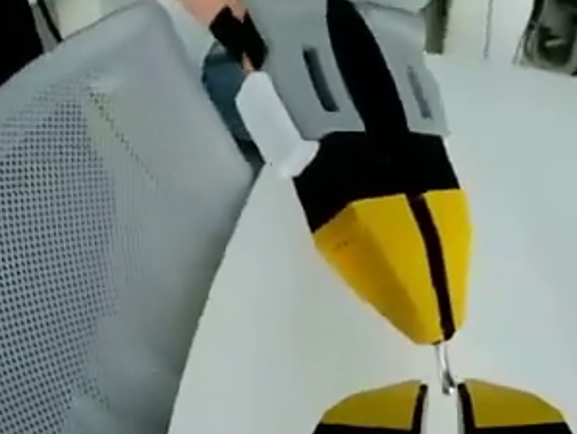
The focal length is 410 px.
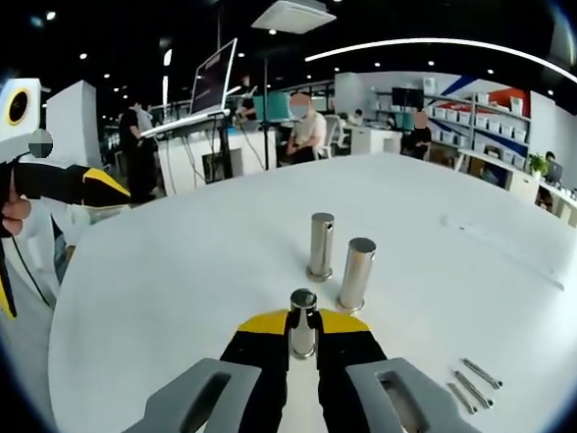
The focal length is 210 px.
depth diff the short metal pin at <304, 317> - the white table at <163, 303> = -6 cm
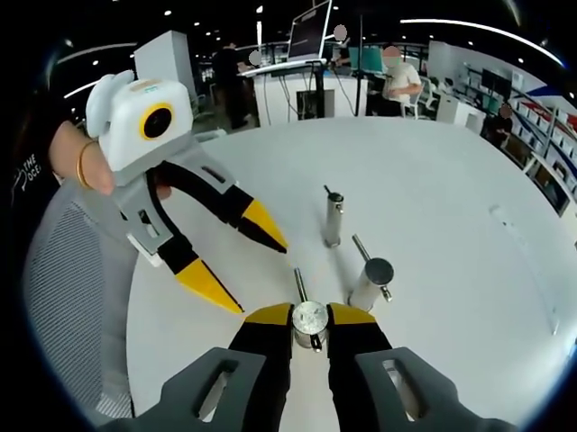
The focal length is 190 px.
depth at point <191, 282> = 10 cm
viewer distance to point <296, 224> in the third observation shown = 22 cm
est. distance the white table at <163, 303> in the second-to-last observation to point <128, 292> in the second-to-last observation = 6 cm
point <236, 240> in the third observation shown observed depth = 21 cm
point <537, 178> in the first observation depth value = 30 cm
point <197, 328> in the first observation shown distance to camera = 25 cm
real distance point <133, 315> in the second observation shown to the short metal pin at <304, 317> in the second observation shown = 17 cm
